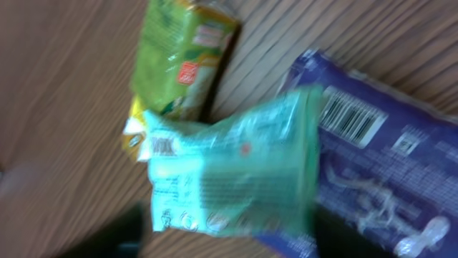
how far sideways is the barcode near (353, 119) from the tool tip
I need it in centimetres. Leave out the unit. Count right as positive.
6.6
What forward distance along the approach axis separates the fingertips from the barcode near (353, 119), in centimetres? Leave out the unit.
4.0
